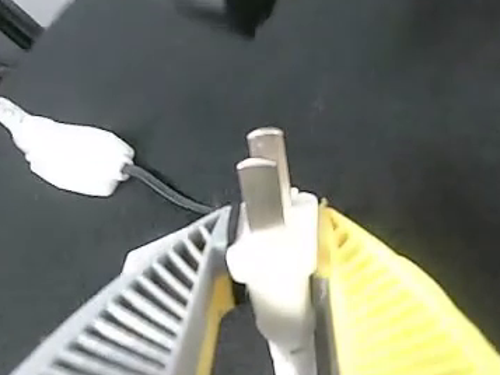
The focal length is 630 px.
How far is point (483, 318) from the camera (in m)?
0.185
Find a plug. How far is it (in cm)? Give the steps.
Pixel: (279, 279)
Edge pixels: (228, 271), (314, 271)
Span in pixels = 314 - 228 = 86 px
True span ~ 1.5 cm
Depth = focal length * true span / span in pixels = 630 * 1.5 / 86 = 11.0 cm
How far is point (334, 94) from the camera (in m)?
0.269
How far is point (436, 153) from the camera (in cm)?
22.6
